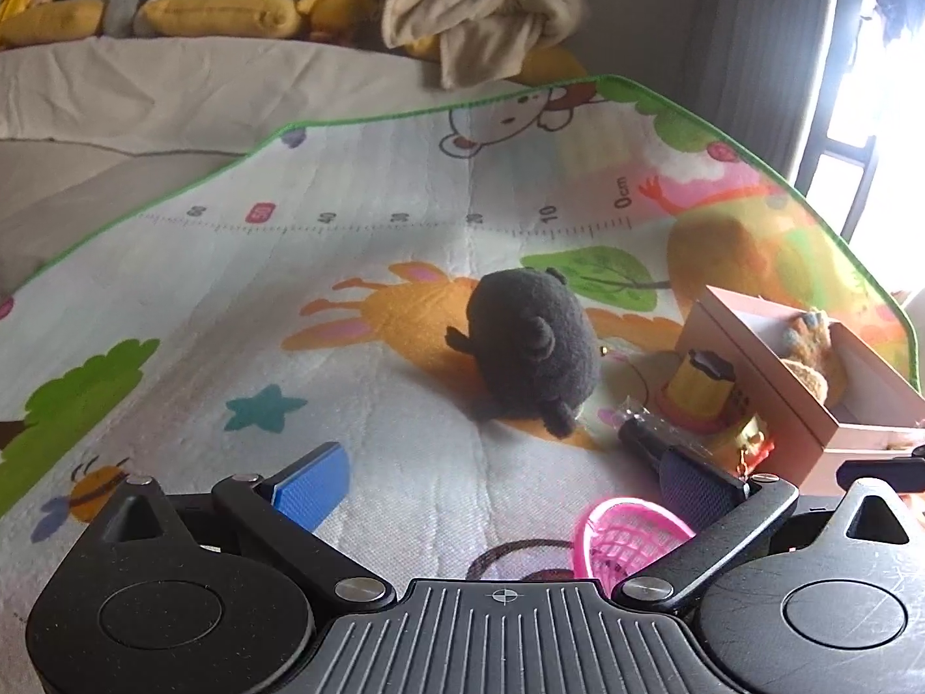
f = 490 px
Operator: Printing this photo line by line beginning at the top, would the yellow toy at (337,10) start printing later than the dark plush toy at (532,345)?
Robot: no
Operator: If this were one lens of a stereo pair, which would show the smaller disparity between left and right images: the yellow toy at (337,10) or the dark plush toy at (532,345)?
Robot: the yellow toy
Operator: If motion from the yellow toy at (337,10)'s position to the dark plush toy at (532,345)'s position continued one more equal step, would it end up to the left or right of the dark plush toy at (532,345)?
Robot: right
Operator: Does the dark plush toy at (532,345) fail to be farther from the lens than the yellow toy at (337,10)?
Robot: yes
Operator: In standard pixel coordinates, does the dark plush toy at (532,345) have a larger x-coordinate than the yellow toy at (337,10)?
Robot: yes
